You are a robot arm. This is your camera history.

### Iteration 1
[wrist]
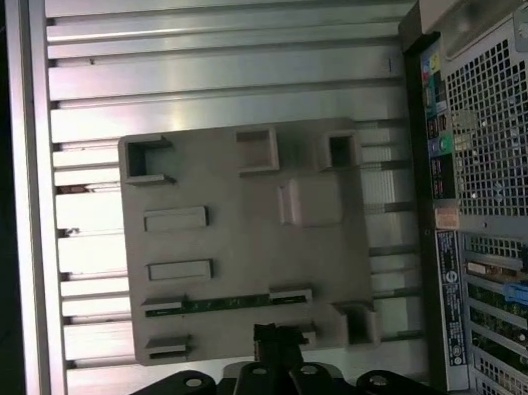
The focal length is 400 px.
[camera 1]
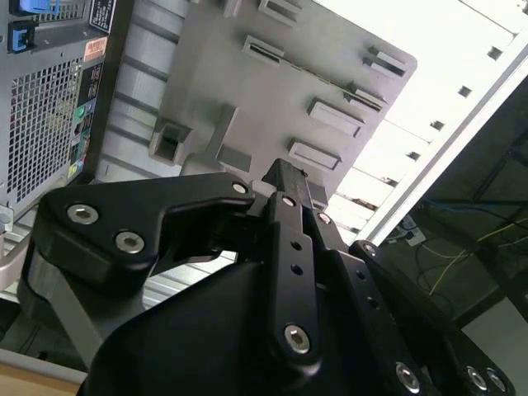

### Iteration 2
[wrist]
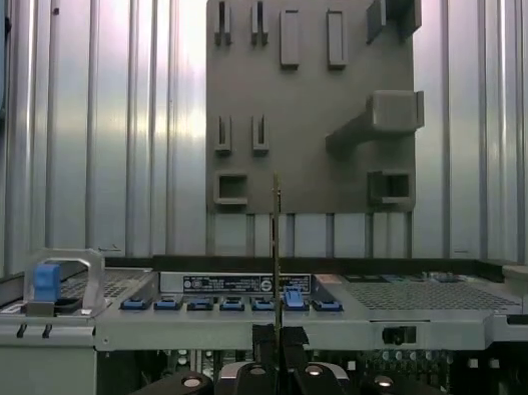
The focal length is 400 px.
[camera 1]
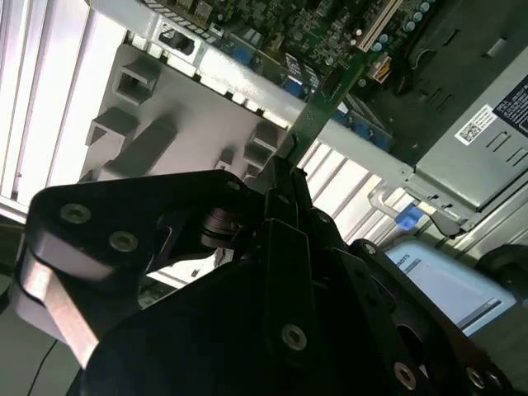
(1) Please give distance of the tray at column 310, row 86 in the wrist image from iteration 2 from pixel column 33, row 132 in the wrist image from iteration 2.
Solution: ~278 millimetres
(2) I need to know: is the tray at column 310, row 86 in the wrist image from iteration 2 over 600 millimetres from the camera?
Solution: No
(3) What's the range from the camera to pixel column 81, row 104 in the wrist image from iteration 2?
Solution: ~386 millimetres
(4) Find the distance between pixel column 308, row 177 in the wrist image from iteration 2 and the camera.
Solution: ~393 millimetres
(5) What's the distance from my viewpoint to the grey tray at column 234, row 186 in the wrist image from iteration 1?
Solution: ~358 millimetres
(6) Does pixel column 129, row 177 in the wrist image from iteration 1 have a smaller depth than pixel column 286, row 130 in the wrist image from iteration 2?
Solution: Yes
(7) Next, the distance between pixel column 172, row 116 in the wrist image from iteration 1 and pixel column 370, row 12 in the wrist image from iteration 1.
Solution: ~212 millimetres
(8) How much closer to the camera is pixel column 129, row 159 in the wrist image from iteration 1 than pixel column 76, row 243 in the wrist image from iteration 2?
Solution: 60 millimetres
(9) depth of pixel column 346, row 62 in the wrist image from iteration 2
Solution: ~385 millimetres
